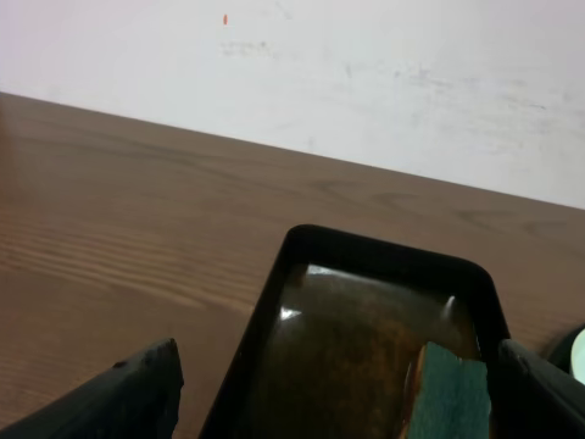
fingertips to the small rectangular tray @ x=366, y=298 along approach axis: 22.1 cm
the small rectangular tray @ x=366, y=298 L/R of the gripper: Right
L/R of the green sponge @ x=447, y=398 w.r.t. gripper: Right
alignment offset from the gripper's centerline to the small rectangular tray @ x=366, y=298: Right by 2.8 cm and down by 14.9 cm
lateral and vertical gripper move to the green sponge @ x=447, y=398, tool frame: Right by 7.1 cm and down by 13.8 cm
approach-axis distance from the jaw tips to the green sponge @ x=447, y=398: 10.3 cm
